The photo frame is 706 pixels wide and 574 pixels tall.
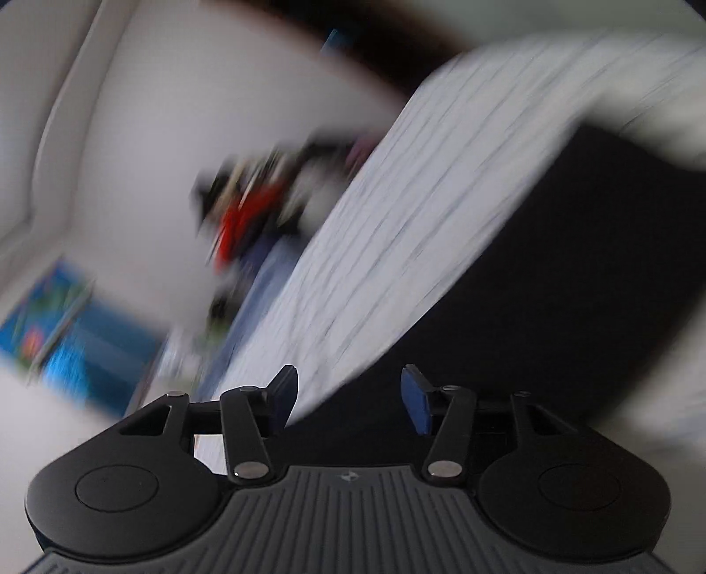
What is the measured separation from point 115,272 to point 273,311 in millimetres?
3094

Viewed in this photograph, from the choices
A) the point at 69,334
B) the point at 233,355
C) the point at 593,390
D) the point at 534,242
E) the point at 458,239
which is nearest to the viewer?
the point at 593,390

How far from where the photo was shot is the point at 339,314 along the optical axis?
0.384m

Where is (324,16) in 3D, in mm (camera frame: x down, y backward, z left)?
(-2980, -2551, 286)

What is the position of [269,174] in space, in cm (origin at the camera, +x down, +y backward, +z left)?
(-86.7, -216.1, 57.6)

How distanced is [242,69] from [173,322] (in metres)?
2.408

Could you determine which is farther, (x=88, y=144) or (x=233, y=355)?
(x=88, y=144)

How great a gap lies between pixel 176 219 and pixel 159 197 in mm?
257

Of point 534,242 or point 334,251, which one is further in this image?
point 334,251

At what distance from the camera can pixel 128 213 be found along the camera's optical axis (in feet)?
8.284

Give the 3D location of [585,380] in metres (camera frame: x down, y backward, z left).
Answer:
(0.034, -0.109, -0.096)

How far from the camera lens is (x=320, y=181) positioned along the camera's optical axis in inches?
82.63

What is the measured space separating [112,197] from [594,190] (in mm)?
3424

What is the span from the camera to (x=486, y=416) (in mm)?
78

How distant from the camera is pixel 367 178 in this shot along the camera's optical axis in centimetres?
56.6

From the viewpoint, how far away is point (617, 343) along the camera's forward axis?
0.333 feet

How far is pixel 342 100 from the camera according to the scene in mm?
2169

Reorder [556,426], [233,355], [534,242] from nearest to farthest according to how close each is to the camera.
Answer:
[556,426] < [534,242] < [233,355]

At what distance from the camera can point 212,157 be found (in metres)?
2.333

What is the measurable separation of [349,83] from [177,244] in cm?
204.4

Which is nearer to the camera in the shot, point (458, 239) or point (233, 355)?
point (458, 239)

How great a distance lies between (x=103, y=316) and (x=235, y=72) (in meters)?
2.492

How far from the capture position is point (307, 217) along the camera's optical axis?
6.802 feet
